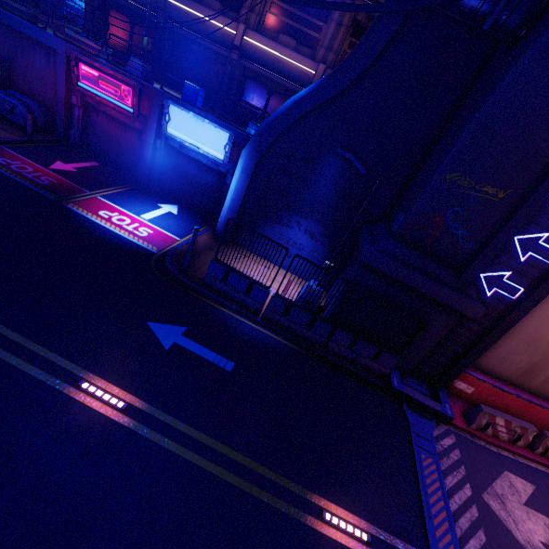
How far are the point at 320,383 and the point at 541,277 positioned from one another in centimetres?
781

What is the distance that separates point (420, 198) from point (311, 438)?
25.9 ft

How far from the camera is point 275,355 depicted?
10.0m

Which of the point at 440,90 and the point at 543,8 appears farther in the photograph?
the point at 440,90

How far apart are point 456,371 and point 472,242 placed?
5.04 m

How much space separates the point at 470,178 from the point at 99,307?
11623 mm

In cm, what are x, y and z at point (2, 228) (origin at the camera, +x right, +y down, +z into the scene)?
(-886, -146, 988)

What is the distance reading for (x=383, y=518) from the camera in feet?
22.7

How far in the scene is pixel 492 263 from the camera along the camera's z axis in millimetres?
9546

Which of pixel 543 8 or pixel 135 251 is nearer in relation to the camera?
pixel 543 8

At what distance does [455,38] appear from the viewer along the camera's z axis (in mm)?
9941

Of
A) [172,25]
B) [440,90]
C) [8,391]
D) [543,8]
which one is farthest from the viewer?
[172,25]

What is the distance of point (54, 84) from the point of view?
16.3 metres

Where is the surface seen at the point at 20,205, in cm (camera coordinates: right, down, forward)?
(-936, -252, 1123)

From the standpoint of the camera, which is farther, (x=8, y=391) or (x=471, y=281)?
(x=471, y=281)

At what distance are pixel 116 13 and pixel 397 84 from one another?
19824 mm

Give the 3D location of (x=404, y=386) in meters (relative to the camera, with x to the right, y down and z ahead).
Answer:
(4.76, 4.13, 10.67)

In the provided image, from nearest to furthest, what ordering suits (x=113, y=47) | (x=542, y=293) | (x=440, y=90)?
(x=542, y=293) < (x=440, y=90) < (x=113, y=47)

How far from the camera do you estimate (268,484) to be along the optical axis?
659 cm

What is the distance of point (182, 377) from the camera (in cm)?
797

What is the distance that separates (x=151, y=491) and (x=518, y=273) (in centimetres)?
1172

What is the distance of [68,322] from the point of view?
799 centimetres

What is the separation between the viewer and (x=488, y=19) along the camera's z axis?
25.0 ft
